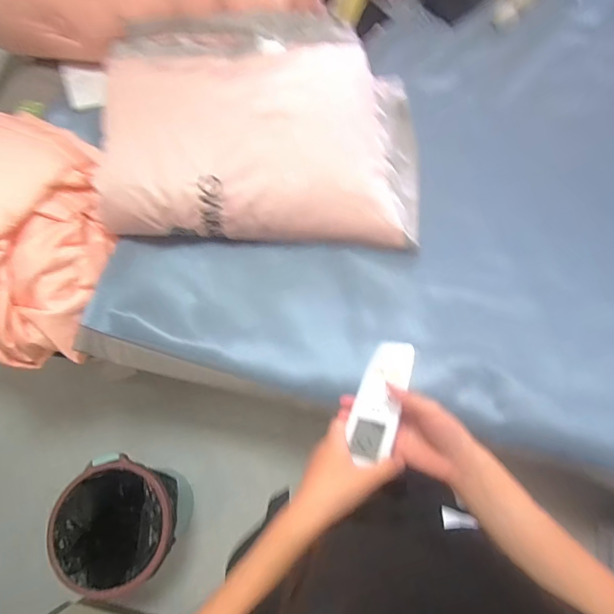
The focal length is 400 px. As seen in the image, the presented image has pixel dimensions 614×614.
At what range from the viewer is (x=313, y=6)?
3.029ft

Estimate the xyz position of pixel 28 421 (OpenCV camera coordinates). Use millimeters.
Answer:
(-872, 359, 1273)

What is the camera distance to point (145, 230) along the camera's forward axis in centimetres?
83.8

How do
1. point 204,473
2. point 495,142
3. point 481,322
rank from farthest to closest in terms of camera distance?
point 204,473, point 495,142, point 481,322

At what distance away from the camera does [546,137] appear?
99.6 cm

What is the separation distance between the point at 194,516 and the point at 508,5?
5.478 ft

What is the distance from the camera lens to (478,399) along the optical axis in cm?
77.3

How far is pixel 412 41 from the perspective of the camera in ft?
3.486

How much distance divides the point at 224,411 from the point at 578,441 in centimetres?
90.2

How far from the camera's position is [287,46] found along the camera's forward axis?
910 millimetres

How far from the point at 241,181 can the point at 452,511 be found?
690mm

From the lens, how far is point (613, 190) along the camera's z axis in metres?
0.931

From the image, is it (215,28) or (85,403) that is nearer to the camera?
(215,28)

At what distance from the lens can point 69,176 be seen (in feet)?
2.694

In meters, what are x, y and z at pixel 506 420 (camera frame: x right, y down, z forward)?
(0.380, 0.217, 0.766)

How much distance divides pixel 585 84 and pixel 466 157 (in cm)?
33.0

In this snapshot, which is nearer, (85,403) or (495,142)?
(495,142)

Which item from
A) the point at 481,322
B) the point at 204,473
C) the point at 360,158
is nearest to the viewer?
the point at 481,322

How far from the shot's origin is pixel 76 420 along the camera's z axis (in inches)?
50.78

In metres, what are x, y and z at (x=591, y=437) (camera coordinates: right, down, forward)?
(0.550, 0.253, 0.774)

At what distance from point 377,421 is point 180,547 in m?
1.015

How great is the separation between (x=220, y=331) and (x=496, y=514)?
0.608 meters

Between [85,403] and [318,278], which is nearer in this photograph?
[318,278]
